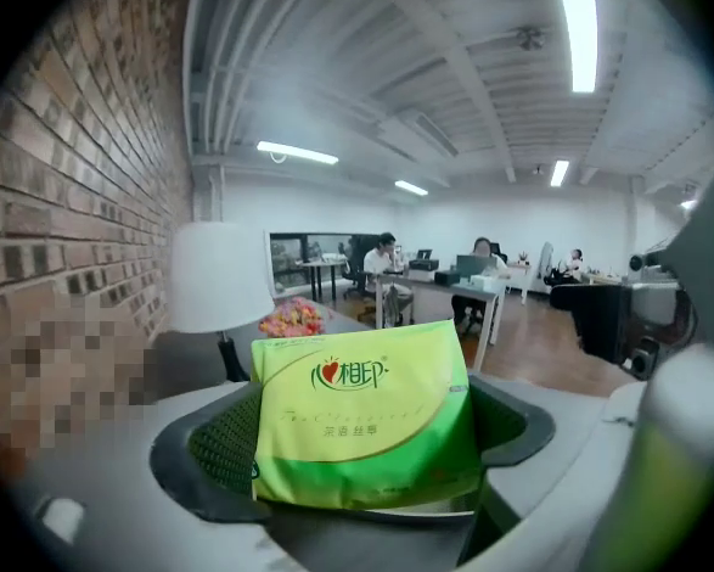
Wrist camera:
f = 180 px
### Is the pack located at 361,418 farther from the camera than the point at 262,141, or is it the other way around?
point at 262,141

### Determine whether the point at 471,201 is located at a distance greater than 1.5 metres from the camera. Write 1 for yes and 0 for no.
1

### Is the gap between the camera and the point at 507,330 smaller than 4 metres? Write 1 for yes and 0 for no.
1

